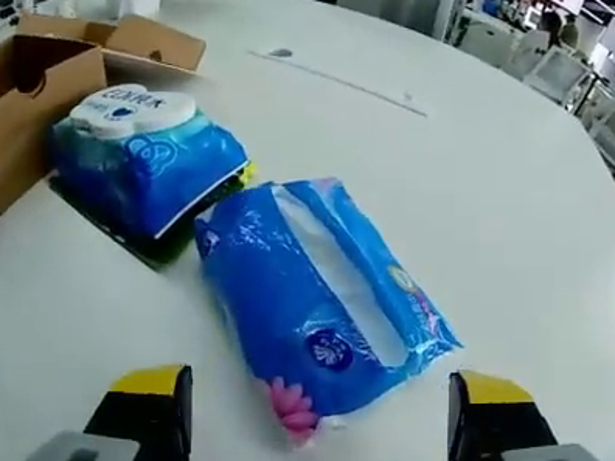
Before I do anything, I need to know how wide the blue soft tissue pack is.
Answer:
Close to 0.084 metres.
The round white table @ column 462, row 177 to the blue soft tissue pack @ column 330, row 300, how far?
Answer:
I get 0.256 metres.
